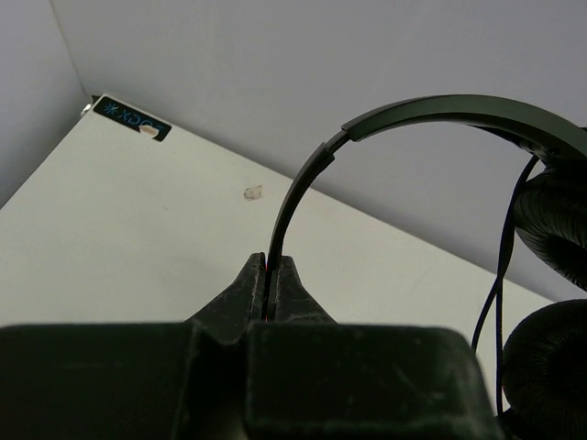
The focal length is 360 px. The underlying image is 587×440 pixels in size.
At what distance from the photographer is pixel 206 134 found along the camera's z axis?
553mm

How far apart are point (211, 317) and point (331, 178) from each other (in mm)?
477

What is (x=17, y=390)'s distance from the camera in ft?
0.102

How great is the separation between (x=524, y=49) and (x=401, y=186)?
0.225 m

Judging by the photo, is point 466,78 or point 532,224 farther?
point 466,78

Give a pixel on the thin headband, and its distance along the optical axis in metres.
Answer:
(298, 188), 0.124 metres

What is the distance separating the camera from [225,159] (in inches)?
21.41

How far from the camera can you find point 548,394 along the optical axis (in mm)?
151

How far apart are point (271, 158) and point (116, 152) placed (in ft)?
0.731

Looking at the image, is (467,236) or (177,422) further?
(467,236)

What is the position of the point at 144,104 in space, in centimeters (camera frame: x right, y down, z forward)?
(-21.5, -18.0, 54.2)

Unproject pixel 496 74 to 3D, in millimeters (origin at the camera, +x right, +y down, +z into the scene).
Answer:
(194, -138, 330)

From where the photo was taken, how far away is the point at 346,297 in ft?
1.633

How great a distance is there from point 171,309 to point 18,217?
22.0cm

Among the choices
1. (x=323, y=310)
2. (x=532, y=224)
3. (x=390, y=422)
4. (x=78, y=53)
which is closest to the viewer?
(x=390, y=422)

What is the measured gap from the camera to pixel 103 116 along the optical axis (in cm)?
52.4

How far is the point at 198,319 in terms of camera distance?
83mm

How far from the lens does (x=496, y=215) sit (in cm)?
48.0
